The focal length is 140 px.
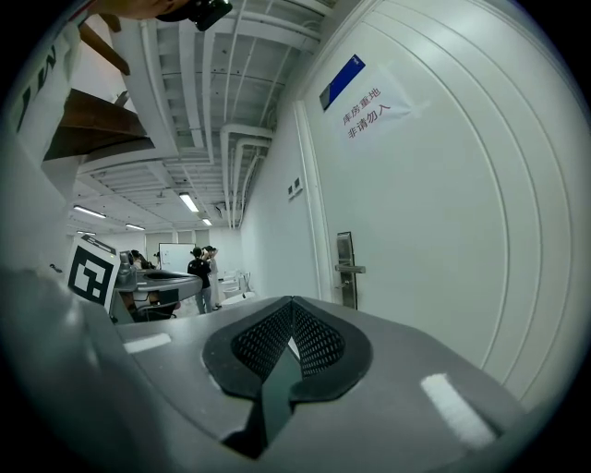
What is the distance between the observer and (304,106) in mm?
673

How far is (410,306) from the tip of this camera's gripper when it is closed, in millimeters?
391

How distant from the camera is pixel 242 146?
51.50 inches

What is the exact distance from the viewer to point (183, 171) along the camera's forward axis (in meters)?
1.866

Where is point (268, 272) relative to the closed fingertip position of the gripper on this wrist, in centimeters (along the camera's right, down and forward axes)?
(-33.2, 42.9, 158.0)

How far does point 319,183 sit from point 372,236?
1.194 ft

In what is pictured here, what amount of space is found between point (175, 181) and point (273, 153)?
2277 millimetres

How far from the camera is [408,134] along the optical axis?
0.253 m

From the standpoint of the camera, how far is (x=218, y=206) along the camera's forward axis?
2939 millimetres

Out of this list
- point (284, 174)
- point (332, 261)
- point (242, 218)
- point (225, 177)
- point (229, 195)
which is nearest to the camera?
point (332, 261)

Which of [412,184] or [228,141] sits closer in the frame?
[412,184]

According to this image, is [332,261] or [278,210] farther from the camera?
[278,210]

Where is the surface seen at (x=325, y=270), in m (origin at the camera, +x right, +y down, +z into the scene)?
(0.139, 0.170, 0.625)

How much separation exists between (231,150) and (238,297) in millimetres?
2460

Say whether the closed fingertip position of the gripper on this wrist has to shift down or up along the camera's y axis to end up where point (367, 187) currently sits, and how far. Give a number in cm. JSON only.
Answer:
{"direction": "up", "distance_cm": 19.8}

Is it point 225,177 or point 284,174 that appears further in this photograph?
point 225,177

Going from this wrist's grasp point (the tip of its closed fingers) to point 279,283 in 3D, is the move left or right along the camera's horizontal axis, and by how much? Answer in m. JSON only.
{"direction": "left", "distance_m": 0.150}

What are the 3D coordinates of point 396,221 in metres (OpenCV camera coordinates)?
(0.273, -0.033, 0.328)

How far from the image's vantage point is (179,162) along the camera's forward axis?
1.435 metres

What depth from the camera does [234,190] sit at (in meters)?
2.312

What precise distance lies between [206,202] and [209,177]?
0.867 metres

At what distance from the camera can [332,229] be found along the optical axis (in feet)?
1.880

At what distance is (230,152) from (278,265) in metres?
1.393

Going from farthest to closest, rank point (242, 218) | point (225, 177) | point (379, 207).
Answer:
point (242, 218), point (225, 177), point (379, 207)

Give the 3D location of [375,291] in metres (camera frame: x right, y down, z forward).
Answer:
(0.257, 0.187, 0.394)

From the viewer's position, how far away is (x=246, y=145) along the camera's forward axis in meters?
1.380

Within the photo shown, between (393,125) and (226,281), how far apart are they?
4.024m
